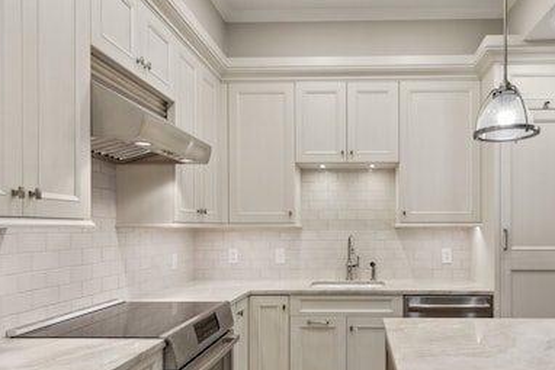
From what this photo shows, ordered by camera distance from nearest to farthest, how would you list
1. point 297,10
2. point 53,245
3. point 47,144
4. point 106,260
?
point 47,144
point 53,245
point 106,260
point 297,10

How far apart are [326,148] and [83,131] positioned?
1.92 metres

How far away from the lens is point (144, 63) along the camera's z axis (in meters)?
2.43

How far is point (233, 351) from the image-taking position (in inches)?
106

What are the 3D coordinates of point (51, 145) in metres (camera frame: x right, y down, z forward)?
(-0.74, -0.12, 1.69)

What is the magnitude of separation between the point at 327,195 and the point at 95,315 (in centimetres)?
200

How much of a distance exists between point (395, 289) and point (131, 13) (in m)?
2.23

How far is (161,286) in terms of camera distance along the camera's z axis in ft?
10.5

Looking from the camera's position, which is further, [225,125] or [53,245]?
[225,125]

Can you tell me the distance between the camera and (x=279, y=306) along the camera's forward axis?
3140mm

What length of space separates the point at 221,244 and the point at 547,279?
8.08 ft

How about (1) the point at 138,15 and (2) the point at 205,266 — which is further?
(2) the point at 205,266

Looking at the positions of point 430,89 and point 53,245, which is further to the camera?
point 430,89

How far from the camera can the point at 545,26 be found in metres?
2.66

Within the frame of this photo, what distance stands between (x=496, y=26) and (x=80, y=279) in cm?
338

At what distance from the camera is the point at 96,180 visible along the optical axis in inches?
99.6

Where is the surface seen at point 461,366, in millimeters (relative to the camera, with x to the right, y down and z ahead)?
(583, 578, 1337)

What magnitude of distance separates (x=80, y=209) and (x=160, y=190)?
2.89ft

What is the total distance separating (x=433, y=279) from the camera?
11.4 feet

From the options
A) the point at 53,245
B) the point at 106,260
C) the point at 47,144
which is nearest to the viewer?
the point at 47,144

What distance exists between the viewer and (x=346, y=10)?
145 inches

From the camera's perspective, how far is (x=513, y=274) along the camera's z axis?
2.78 m

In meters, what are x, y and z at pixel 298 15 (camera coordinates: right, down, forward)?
(0.19, -1.34, 3.77)
